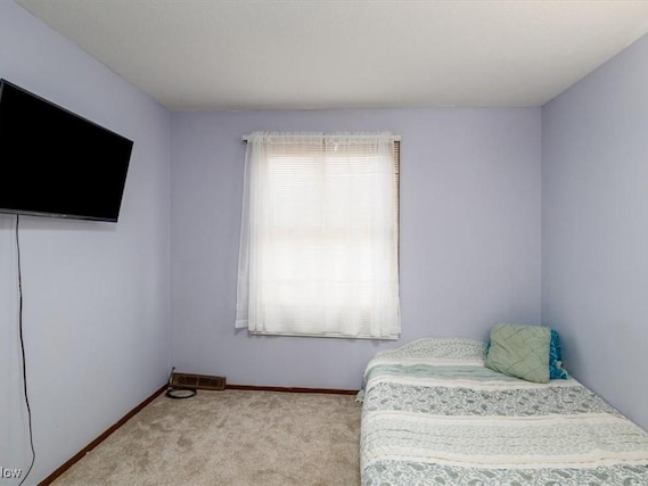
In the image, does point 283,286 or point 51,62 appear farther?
point 283,286

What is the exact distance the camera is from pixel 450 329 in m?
3.29

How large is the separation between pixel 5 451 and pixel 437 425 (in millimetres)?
2174

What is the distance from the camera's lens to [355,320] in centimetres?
327

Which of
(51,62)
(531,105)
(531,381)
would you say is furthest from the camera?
(531,105)

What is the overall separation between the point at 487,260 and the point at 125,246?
2.89 metres

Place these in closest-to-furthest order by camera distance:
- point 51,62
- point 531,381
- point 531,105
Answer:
point 51,62
point 531,381
point 531,105

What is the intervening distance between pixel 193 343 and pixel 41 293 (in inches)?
63.8

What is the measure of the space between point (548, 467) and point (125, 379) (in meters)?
2.71

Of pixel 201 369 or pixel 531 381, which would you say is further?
pixel 201 369

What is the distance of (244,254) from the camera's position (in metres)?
3.38

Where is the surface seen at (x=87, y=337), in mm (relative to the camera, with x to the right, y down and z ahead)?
(-1491, 595, 2407)

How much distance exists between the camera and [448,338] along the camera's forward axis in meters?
3.26

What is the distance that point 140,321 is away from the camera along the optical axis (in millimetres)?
3034

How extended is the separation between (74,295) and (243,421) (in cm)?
146

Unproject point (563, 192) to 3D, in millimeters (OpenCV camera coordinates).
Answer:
(1789, -374, 2879)

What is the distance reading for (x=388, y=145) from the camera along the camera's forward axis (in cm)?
324

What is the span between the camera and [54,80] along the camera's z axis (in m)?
2.12

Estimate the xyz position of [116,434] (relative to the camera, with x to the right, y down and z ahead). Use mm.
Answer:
(-1437, 1327, 2653)

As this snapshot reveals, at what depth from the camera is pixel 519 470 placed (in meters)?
1.67

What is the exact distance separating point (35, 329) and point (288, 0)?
6.90ft

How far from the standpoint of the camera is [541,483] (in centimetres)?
158
